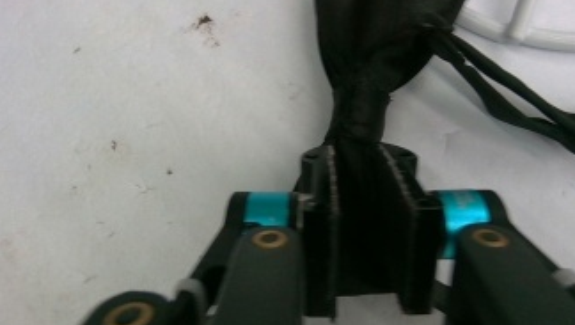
Question: If I'm looking through this camera, how far away is point (190,15)?
Answer: 5.3 inches

Question: Estimate the distance between the camera and point (492,267).
Answer: 2.3 inches

Question: Can you tell if point (394,174) is closer to the camera than point (7,80)?
Answer: yes

Question: Give me the direct distance from point (190,15) to point (291,23).
Answer: 1.4 inches

